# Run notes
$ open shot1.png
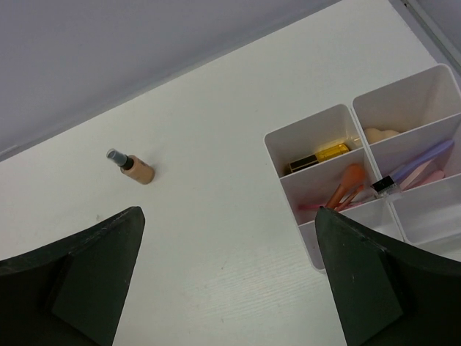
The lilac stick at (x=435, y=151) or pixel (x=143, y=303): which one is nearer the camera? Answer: The lilac stick at (x=435, y=151) is closest.
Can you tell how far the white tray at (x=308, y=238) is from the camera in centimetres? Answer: It's roughly 32cm from the lens.
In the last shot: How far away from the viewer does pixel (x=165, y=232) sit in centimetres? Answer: 47cm from the camera.
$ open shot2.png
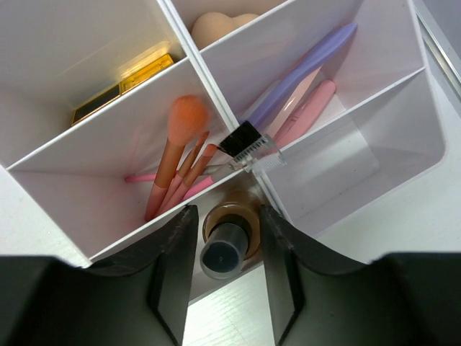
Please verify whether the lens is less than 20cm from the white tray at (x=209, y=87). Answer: yes
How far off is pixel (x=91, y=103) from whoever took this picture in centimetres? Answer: Roughly 18cm.
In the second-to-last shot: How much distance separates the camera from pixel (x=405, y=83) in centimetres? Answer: It's about 29cm away.
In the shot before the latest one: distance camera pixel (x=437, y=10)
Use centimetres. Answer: 46cm, roughly.
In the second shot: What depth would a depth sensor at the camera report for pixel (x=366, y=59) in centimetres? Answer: About 17cm.
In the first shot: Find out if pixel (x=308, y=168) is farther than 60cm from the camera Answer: no
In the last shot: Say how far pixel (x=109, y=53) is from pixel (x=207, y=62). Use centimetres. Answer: Somewhere around 7cm.
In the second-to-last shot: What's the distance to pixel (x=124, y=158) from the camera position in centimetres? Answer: Estimated at 47cm.
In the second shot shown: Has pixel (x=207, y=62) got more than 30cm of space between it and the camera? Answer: no
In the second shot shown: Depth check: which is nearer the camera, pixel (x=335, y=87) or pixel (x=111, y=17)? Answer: That's pixel (x=111, y=17).
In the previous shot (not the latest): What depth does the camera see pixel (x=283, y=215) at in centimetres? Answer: 41cm or so.
